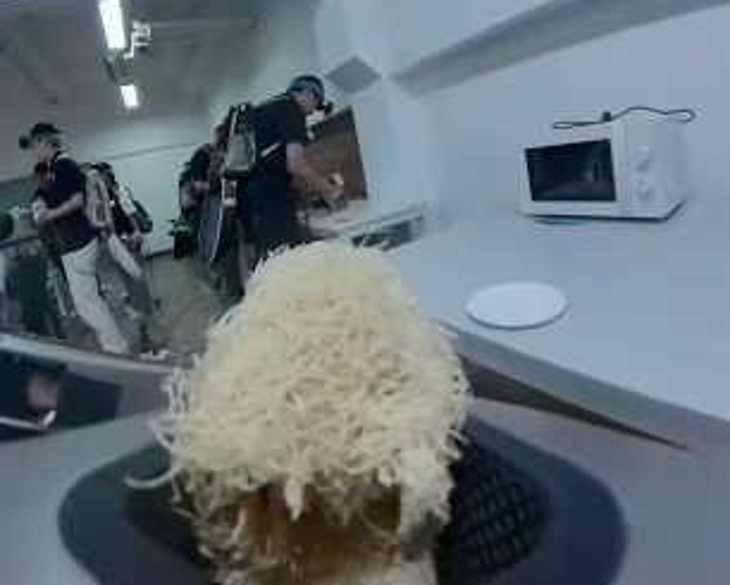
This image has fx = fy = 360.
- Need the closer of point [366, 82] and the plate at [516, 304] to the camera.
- the plate at [516, 304]
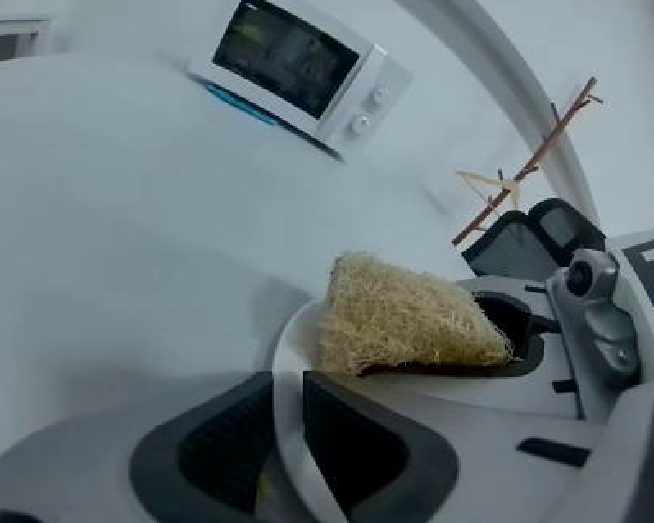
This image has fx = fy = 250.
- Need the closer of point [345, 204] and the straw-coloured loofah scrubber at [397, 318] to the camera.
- the straw-coloured loofah scrubber at [397, 318]
